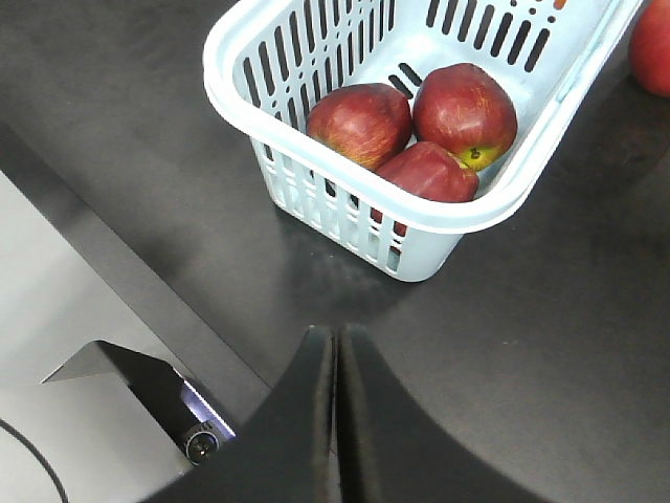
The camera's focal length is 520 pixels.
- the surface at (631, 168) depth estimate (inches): 18
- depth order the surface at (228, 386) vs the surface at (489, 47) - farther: surface at (489, 47)
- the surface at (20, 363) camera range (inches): 41
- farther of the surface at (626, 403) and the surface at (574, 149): surface at (574, 149)
